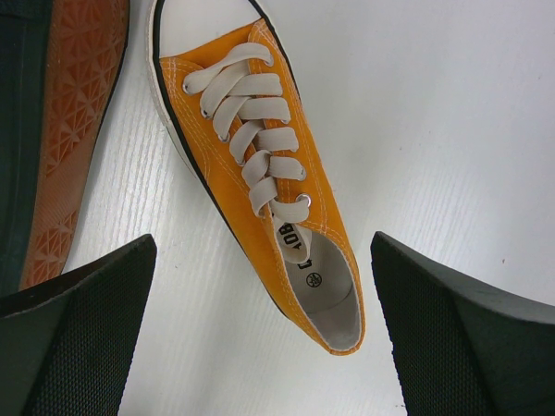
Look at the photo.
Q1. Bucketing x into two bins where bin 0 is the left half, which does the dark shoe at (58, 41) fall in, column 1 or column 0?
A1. column 0

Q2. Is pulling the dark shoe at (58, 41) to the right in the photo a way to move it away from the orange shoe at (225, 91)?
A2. no

